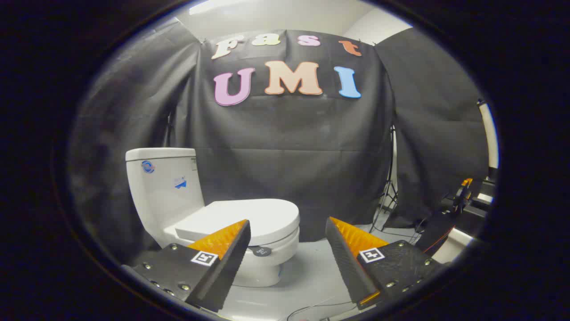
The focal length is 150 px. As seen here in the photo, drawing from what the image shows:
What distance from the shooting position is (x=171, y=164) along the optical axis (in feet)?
1.458

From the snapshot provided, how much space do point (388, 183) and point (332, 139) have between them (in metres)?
0.639

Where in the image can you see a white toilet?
(267,263)

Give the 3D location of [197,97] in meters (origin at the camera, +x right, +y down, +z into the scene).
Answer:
(-0.649, -0.556, 0.774)

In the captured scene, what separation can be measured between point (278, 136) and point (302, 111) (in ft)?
0.752

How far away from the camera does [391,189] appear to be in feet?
3.359

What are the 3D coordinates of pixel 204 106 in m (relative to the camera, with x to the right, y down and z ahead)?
(-0.580, -0.473, 0.802)

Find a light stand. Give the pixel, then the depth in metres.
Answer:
(389, 192), 1.028 metres

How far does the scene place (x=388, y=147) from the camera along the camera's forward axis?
0.869 m

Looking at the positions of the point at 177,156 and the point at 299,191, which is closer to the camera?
the point at 177,156

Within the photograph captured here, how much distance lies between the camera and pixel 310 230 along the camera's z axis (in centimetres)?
88.6

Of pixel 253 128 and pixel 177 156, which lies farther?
pixel 253 128

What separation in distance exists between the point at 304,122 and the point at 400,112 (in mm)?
751

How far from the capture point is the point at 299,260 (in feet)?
2.171

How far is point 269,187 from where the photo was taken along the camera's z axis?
0.866 meters

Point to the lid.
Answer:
(249,216)

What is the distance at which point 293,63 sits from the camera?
0.756 m

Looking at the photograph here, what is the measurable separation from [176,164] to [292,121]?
2.229 feet

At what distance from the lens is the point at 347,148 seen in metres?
0.828

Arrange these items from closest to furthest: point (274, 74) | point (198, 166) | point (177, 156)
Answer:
point (177, 156) < point (274, 74) < point (198, 166)
